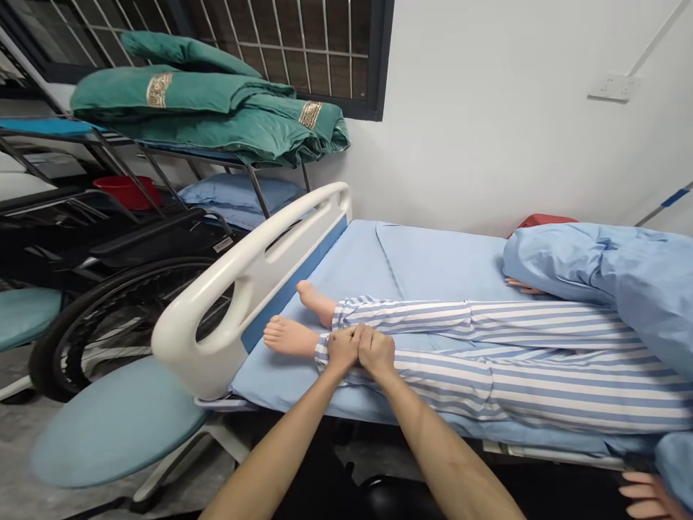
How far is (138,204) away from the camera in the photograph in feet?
5.629

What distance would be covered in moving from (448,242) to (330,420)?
0.955 m

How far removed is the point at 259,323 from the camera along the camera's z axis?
1.820 feet

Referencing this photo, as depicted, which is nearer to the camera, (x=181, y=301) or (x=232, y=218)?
(x=181, y=301)

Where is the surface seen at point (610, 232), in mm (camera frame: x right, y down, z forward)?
(770, -108, 512)

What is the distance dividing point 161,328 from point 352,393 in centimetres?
35.9

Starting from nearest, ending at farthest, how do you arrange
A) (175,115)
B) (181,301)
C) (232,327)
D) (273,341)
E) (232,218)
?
(181,301) < (273,341) < (232,327) < (175,115) < (232,218)

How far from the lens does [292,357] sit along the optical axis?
0.522 meters

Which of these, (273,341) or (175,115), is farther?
(175,115)

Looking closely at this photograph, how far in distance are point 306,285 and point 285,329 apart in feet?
0.392

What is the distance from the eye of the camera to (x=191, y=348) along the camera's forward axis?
39.4cm

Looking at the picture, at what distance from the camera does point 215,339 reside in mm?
463

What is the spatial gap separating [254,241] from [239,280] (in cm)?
10.5

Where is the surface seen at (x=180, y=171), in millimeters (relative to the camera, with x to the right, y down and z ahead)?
(-1115, -810, 1852)

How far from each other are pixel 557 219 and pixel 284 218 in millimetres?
1658

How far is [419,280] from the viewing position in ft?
2.361

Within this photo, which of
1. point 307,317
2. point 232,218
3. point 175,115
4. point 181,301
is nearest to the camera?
point 181,301

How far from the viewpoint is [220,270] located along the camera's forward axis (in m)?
0.426

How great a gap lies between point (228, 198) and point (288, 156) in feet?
1.692

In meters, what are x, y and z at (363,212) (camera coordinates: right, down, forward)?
(0.143, -0.467, 1.682)

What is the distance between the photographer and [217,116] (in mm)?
899

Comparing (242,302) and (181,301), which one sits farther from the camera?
(242,302)

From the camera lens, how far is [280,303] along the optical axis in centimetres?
61.9
